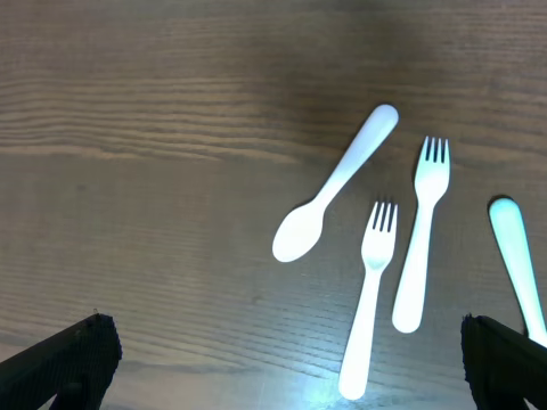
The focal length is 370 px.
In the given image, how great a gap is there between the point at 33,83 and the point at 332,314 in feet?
1.269

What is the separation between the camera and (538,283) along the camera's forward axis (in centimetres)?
27.6

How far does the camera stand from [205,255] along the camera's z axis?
1.104 feet

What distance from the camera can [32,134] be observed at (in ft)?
1.284

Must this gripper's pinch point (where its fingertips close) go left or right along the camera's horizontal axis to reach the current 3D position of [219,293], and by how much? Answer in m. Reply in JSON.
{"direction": "left", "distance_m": 0.050}

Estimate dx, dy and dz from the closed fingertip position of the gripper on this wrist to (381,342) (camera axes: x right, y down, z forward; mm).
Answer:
(85, 78, 201)

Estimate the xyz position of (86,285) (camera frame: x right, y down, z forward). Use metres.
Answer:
(-0.180, 0.077, 0.360)

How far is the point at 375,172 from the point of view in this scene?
311 mm

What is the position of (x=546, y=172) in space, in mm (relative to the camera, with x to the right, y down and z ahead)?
(216, -26, 283)

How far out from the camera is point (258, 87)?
343 mm

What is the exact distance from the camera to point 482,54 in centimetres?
30.3

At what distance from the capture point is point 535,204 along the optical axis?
0.927 ft

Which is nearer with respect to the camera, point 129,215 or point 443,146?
point 443,146

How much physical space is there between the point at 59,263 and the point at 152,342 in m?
0.124

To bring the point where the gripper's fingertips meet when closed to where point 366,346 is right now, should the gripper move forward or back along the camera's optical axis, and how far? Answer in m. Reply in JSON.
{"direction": "forward", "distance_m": 0.203}

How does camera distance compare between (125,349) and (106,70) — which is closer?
(125,349)

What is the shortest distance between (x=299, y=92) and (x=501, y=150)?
0.579 ft

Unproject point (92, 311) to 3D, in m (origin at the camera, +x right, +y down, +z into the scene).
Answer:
(-0.172, 0.101, 0.355)

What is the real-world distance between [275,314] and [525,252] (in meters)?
0.206

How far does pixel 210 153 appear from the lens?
34.6cm

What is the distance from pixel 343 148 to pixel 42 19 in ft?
1.168

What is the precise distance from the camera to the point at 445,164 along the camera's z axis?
11.60 inches

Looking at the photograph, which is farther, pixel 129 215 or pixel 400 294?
pixel 129 215

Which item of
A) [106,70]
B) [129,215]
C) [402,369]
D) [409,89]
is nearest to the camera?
[402,369]

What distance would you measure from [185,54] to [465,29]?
0.255 m

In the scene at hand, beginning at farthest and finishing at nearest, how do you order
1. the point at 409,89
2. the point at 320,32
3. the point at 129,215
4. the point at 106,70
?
the point at 106,70 > the point at 129,215 > the point at 320,32 > the point at 409,89

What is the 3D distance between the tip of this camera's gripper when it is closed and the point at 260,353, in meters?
0.241
